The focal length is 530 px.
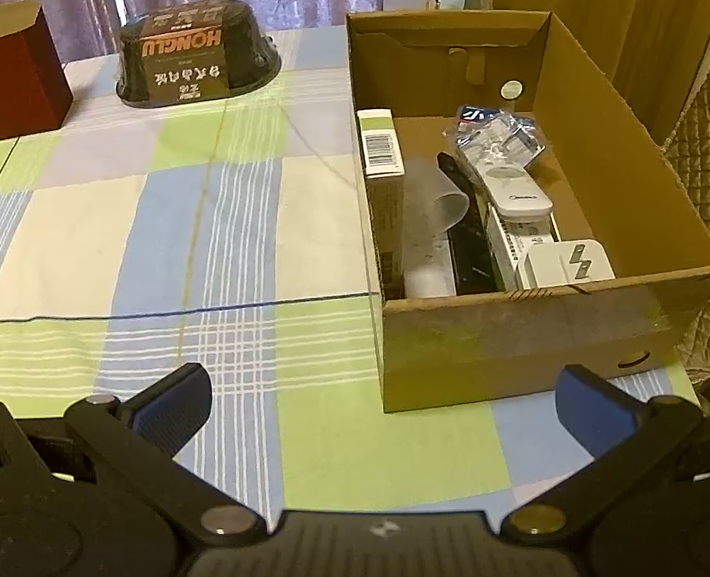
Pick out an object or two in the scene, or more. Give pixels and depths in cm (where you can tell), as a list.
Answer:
- upturned black bowl (197,49): 53.6 cm
- white remote (513,193): 36.7 cm
- barcode (381,146): 33.1 cm
- dark red box (15,71): 48.0 cm
- checked tablecloth (112,241): 45.5 cm
- clear plastic packet (492,128)

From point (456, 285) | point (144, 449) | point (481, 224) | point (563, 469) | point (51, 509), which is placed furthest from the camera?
point (481, 224)

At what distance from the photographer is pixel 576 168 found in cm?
45.7

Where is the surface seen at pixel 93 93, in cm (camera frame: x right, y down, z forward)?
(-35.1, -25.0, 60.5)

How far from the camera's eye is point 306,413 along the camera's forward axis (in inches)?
14.03

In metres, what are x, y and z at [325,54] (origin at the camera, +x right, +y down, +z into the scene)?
(-0.041, -0.298, 0.630)

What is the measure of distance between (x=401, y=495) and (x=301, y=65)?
0.515 meters

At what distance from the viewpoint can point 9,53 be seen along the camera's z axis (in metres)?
0.460

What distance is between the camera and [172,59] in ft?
1.768

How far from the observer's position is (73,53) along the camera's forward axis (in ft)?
4.631

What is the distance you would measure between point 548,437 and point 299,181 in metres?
0.316

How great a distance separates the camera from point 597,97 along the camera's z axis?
0.388 metres

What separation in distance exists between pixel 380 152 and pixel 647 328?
0.674 ft

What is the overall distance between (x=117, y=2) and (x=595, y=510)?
5.604ft

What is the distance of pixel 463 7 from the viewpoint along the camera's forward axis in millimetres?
480

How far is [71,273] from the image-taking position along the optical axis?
1.424ft

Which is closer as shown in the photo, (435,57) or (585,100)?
(585,100)

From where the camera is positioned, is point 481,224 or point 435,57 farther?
point 435,57
